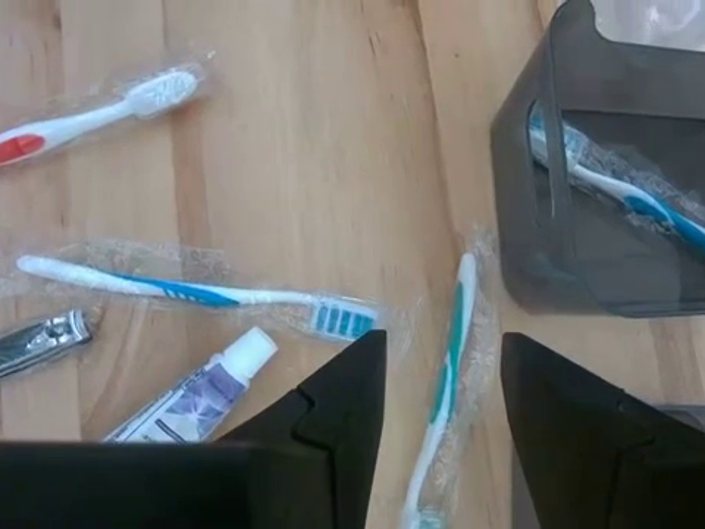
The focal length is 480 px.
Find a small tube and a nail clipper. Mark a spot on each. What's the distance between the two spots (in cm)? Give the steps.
Small tube: at (201, 397), depth ≈ 20.1 cm
Nail clipper: at (16, 350), depth ≈ 19.7 cm
Offset in the image plane ≈ 7.9 cm
Depth offset = 20.1 - 19.7 = 0.4 cm
Total distance = √(offset in the image plane² + depth offset²) = √(7.9² + 0.4²) = 7.9 cm
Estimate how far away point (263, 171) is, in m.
0.24
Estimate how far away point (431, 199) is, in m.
0.26
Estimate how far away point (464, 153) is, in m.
0.27
